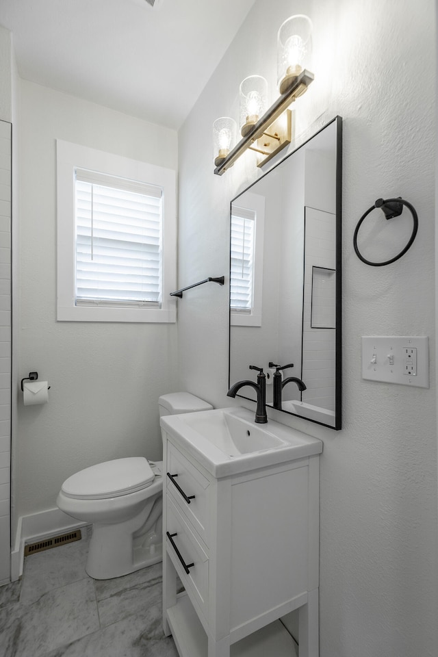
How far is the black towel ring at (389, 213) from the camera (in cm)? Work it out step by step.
Opposite edges: (381, 198), (381, 267)
Real size ≈ 17.3 cm
Apparent size = 267 - 198 = 69 px
Focal length ≈ 320 px
Depth = focal length · real size / apparent size = 320 · 17.3 / 69 = 80.2 cm
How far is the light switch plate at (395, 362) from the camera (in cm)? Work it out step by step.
Opposite edges: (361, 361), (429, 361)
Real size ≈ 16.8 cm
Apparent size = 429 - 361 = 68 px
Depth = focal length · real size / apparent size = 320 · 16.8 / 68 = 79.1 cm
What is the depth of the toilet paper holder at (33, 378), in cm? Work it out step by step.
Opposite edges: (20, 388), (50, 386)
Real size ≈ 17.2 cm
Apparent size = √((50 - 20)² + (388 - 386)²) = 30 px
Depth = focal length · real size / apparent size = 320 · 17.2 / 30 = 183.5 cm
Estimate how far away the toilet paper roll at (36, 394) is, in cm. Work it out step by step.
Opposite edges: (22, 393), (48, 393)
Real size ≈ 14.4 cm
Apparent size = 48 - 22 = 26 px
Depth = focal length · real size / apparent size = 320 · 14.4 / 26 = 177.2 cm
